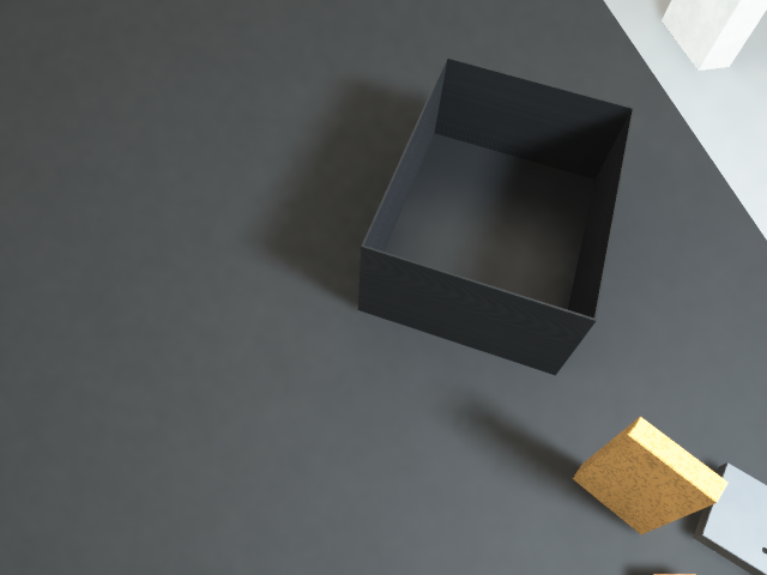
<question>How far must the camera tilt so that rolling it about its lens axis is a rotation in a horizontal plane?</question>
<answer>About 32 degrees.</answer>
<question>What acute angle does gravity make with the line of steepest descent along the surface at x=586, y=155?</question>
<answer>About 0 degrees.</answer>
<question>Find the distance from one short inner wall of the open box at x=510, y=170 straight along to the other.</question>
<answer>About 23.1cm.</answer>
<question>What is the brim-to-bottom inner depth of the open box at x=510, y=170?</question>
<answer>About 9.6cm.</answer>
